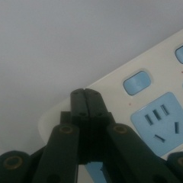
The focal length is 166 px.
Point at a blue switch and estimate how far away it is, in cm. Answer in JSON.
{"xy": [136, 82], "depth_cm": 11.3}
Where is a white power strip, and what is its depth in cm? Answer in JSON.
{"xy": [175, 95], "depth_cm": 11.2}
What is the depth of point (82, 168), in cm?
10.7
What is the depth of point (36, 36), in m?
0.144
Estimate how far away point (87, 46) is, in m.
0.144
